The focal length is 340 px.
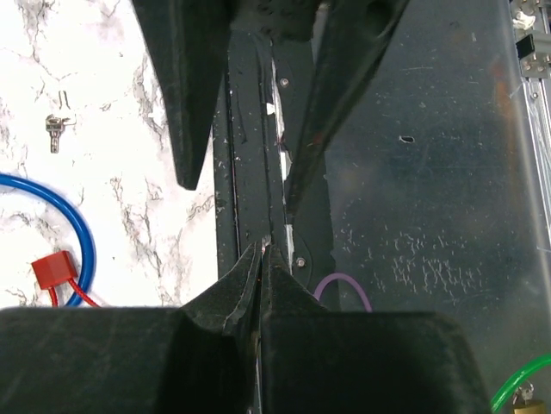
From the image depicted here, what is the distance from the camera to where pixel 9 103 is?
36.9 centimetres

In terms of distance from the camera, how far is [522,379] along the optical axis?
46.0 centimetres

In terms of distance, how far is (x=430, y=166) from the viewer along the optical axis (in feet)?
1.648

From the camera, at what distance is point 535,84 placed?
0.580 metres

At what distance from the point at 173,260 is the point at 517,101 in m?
0.610

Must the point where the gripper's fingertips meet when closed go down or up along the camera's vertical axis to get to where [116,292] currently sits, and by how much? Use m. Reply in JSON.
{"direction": "down", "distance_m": 0.072}

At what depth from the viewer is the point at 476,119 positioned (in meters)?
0.539

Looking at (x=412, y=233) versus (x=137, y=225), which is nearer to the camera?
(x=137, y=225)

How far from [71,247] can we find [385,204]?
0.394 meters

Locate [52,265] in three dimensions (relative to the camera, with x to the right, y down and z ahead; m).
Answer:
(-0.231, 0.055, 0.343)

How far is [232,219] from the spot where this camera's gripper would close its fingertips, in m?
0.275

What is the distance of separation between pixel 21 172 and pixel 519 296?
69.1 cm

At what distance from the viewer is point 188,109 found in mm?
124

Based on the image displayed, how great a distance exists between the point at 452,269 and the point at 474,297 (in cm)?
5.6

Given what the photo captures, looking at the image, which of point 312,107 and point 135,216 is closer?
point 312,107

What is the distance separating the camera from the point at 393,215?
1.554ft

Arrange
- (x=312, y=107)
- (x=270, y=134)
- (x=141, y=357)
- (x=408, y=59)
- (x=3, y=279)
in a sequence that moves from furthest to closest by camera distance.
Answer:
(x=408, y=59) > (x=270, y=134) > (x=3, y=279) > (x=312, y=107) > (x=141, y=357)

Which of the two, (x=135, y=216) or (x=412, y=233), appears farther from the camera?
(x=412, y=233)

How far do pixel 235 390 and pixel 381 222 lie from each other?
428 millimetres

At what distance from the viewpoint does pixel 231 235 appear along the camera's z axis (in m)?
0.417

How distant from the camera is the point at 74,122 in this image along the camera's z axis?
1.259ft

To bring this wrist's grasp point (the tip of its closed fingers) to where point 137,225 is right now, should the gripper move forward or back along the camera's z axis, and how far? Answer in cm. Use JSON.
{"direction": "forward", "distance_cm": 23.8}

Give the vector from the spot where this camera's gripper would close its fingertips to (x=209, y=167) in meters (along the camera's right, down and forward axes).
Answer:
(-0.078, -0.072, 0.269)

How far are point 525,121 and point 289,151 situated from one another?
43.0 centimetres

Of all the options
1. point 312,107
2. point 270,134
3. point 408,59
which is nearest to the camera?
point 312,107

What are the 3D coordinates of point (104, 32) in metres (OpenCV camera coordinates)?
(-0.211, -0.218, 0.407)

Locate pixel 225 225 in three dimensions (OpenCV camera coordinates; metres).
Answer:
(-0.064, 0.018, 0.417)
